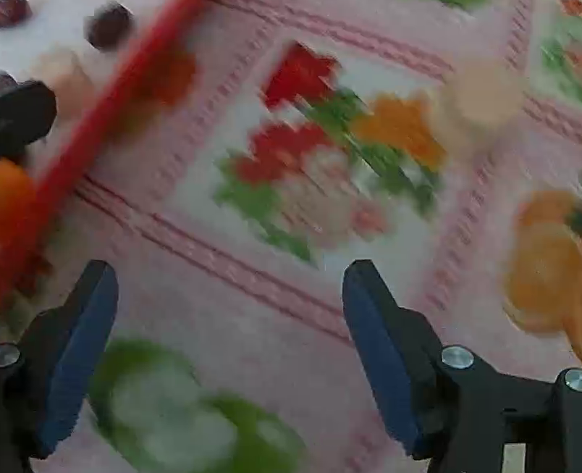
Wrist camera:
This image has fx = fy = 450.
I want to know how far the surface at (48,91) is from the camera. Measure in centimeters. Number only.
11.5
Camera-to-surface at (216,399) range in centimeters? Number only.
15.4
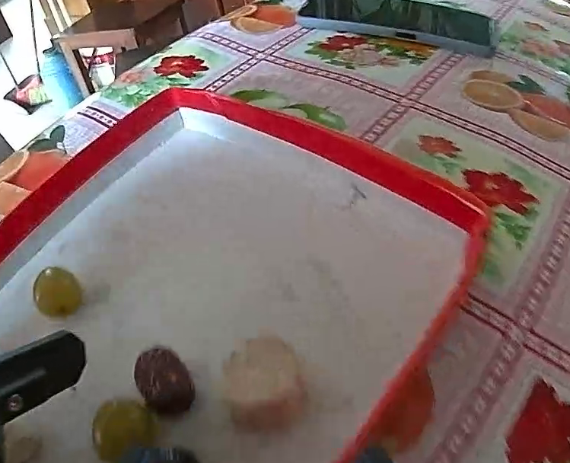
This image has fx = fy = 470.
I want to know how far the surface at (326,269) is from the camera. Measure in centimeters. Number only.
20.5
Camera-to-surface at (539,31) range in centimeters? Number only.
36.9
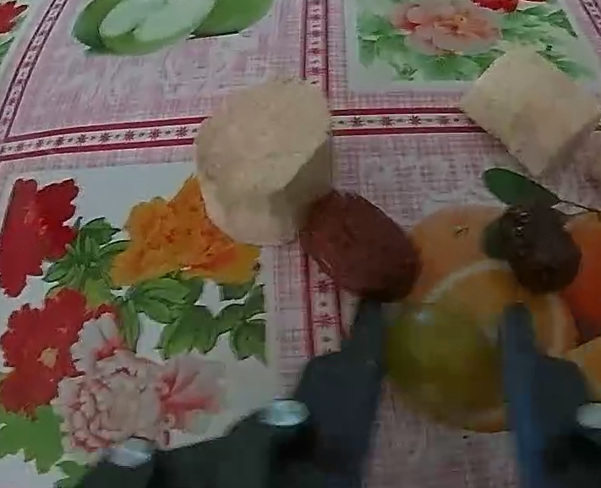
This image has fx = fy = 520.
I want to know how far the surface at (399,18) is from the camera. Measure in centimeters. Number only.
18.1
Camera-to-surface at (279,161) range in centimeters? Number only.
12.0
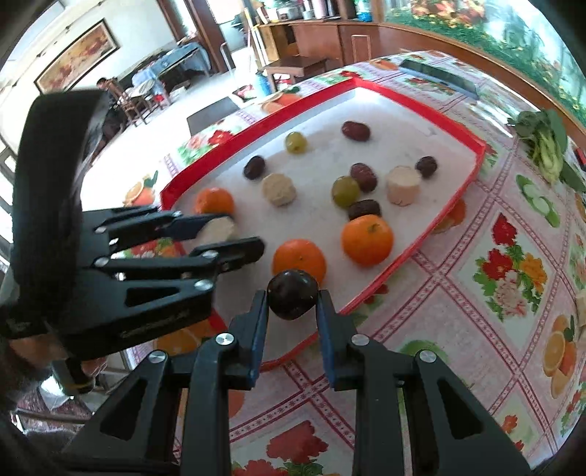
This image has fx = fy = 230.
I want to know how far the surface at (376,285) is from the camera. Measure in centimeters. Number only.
12.2
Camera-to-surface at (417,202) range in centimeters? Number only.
16.9
